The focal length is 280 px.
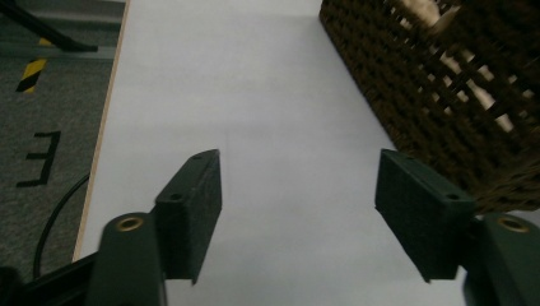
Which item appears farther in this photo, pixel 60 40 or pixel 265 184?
pixel 60 40

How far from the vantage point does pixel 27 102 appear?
897 mm

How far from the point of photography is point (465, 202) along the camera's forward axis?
66 mm

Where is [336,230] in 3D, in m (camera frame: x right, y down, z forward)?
(0.038, 0.044, 0.157)

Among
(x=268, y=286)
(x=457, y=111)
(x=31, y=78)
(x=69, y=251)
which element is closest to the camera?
(x=268, y=286)

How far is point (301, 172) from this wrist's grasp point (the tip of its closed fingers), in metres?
0.065

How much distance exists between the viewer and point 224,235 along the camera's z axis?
145 mm

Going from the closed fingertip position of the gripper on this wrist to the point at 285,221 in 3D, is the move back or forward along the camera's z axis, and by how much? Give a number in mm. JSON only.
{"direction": "forward", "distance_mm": 42}

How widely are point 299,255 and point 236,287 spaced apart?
0.119 ft

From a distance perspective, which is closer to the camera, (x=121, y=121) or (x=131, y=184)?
(x=131, y=184)

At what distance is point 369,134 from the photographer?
0.212m

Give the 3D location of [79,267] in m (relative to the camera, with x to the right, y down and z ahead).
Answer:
(-0.042, 0.025, 0.060)

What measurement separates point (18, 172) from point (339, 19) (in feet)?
3.020

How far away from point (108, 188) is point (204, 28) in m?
0.179

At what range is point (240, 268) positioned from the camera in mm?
136

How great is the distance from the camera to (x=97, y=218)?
138 millimetres

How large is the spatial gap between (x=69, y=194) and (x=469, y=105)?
88.5 centimetres

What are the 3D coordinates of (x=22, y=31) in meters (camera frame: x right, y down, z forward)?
(-0.991, -0.487, 1.098)

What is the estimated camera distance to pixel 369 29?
8.97 inches

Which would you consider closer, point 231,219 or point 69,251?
point 231,219

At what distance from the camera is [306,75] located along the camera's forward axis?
0.244m

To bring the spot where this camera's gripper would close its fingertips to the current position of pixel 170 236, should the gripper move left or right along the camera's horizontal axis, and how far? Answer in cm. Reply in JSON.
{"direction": "left", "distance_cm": 3.5}

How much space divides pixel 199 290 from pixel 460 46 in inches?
7.49

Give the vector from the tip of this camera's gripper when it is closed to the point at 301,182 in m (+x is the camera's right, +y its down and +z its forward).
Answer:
(0.010, 0.011, 0.060)

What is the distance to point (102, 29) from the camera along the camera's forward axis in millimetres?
1197

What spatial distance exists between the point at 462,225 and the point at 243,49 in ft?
0.749

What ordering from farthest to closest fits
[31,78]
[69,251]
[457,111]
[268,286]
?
[31,78] > [69,251] > [457,111] > [268,286]
